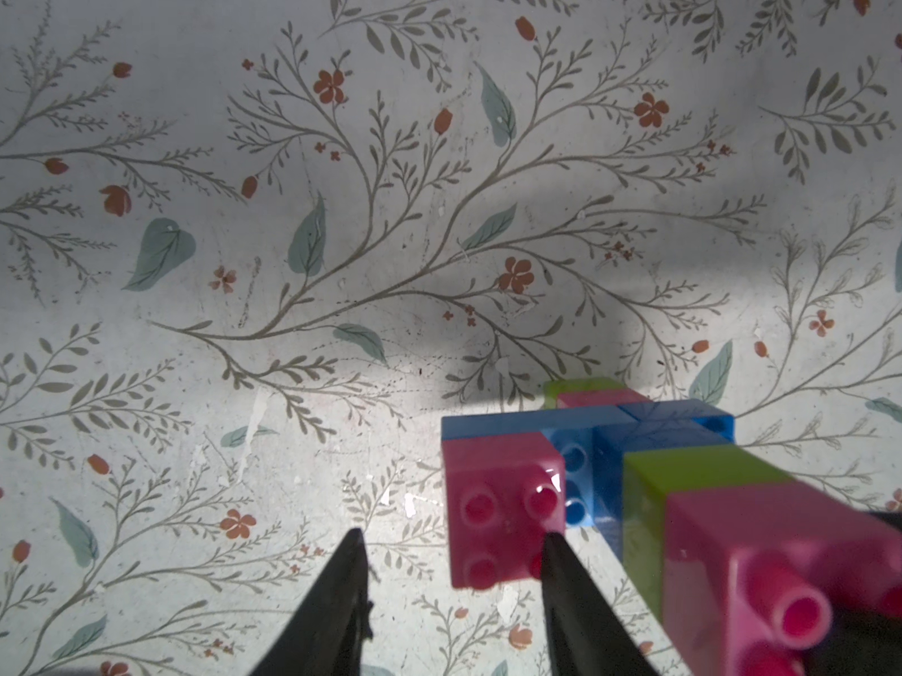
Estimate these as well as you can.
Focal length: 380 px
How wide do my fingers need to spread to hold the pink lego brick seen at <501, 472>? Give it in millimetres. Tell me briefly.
Probably around 29 mm.

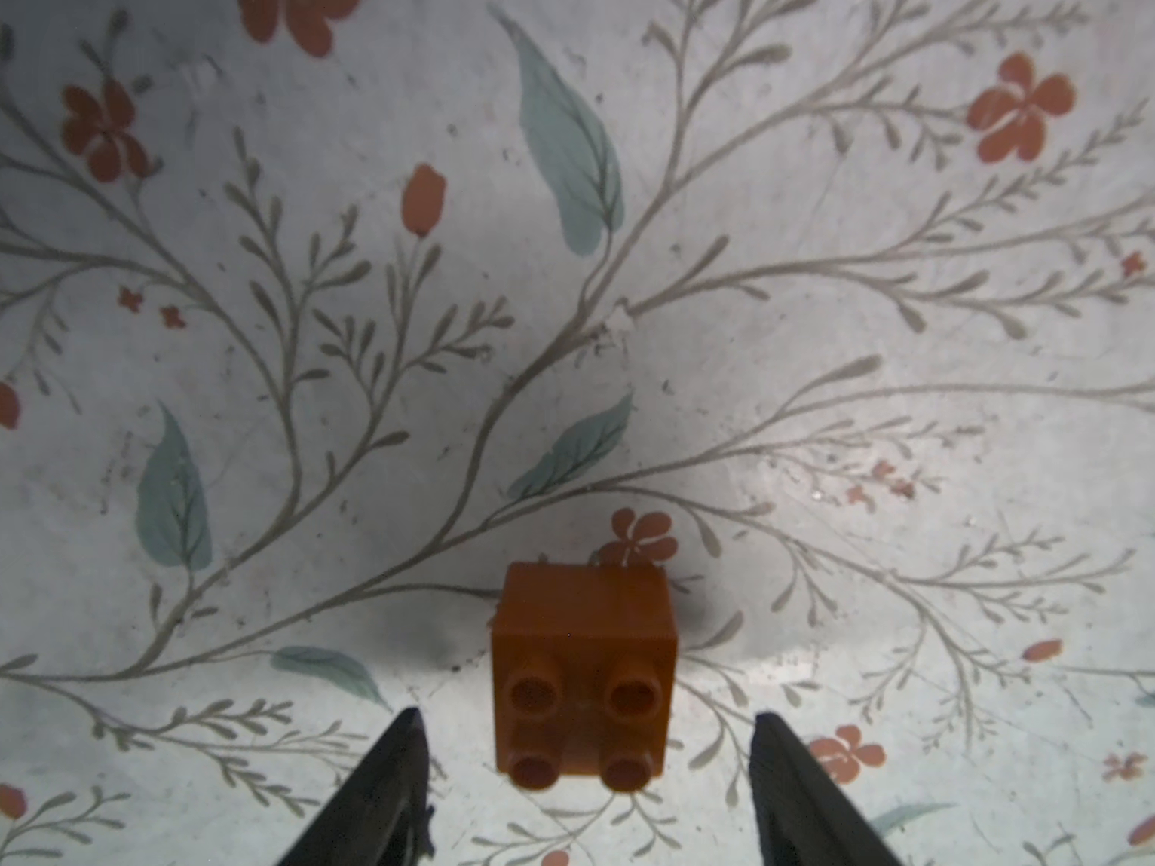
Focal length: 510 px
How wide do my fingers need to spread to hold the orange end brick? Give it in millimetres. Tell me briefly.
Probably around 30 mm.

